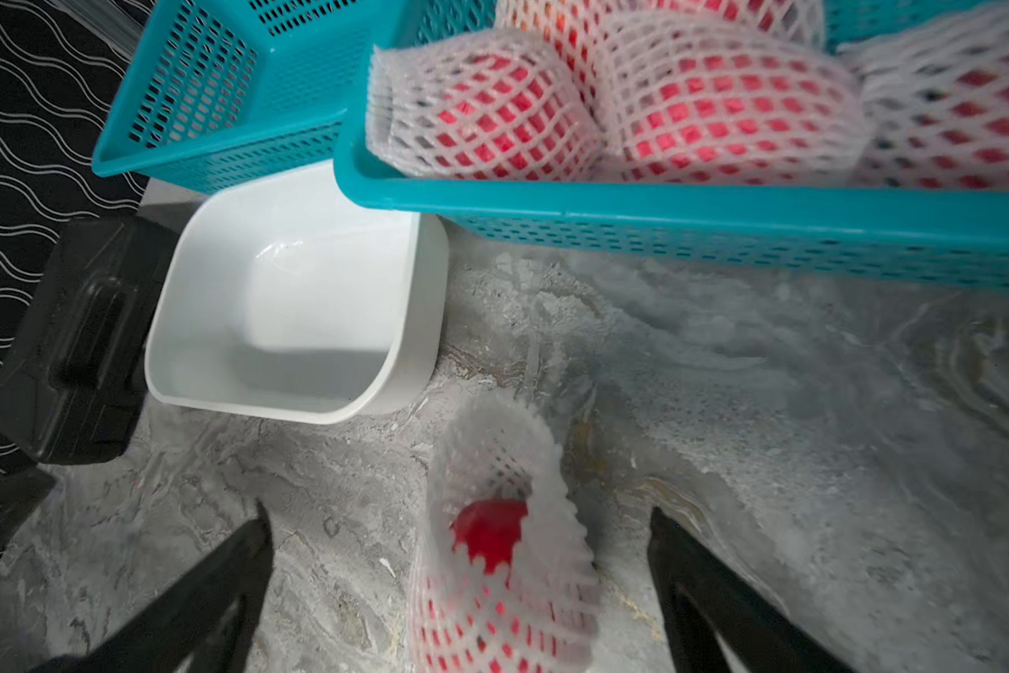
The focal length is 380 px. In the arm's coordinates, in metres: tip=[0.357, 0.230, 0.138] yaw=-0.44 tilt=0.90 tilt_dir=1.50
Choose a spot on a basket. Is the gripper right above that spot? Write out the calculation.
Basket: at (895, 234)
Spot straight below the gripper: (562, 508)
Error right in the picture ≈ 0.106 m
Error up in the picture ≈ 0.066 m
Picture right, in the arm's axes = (cos(yaw), sin(yaw)) = (cos(-0.44), sin(-0.44)) = (0.905, -0.426)
Picture up, in the arm's axes = (-sin(yaw), cos(yaw)) = (0.426, 0.905)
Move = error right * picture right + error up * picture up = 0.106 * (0.905, -0.426) + 0.066 * (0.426, 0.905) = (0.124, 0.015) m
New position = tip + move = (0.357, 0.230) + (0.124, 0.015) = (0.481, 0.245) m
Length of the move = sqrt(0.124^2 + 0.015^2) = 0.125 m
Lined up (within 0.02 m)? 0.125 >= 0.02, so no
